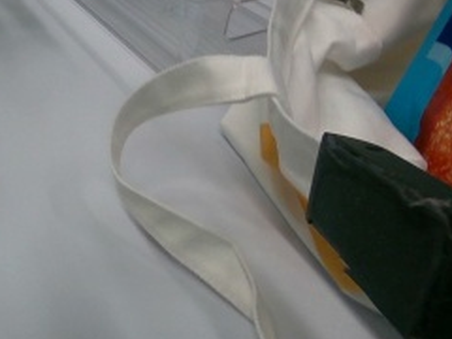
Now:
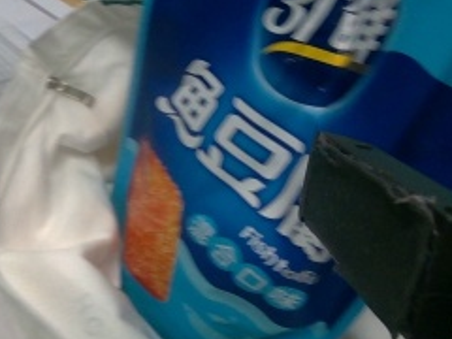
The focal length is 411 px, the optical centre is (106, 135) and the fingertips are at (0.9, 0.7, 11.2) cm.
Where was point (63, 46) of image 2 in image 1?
out of view
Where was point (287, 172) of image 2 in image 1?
out of view
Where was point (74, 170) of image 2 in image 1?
[339, 90]
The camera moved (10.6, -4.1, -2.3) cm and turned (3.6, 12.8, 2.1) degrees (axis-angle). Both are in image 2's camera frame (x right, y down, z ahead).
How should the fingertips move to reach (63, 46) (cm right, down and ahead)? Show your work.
Match in image 1: out of view, so can't triangulate
Depth: about 29.8 cm
Right of the camera = (x - centre x) * depth / focal length = (63 - 106) * 29.8 / 411 = -3.1 cm
Down from the camera = (y - centre y) * depth / focal length = (46 - 135) * 29.8 / 411 = -6.5 cm
Offset = (right, down, depth) - fingertips = (-3.1, -6.5, 29.8) - (0.9, 0.7, 11.2) = (-4.0, -7.2, 18.6) cm
Between the fingers? no
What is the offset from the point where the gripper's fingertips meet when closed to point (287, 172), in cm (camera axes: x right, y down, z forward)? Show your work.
Match in image 1: out of view, so can't triangulate
Depth: about 17.3 cm
Right of the camera = (x - centre x) * depth / focal length = (287 - 106) * 17.3 / 411 = 7.6 cm
Down from the camera = (y - centre y) * depth / focal length = (172 - 135) * 17.3 / 411 = 1.6 cm
Offset = (right, down, depth) - fingertips = (7.6, 1.6, 17.3) - (0.9, 0.7, 11.2) = (6.7, 0.9, 6.1) cm
Between the fingers? no
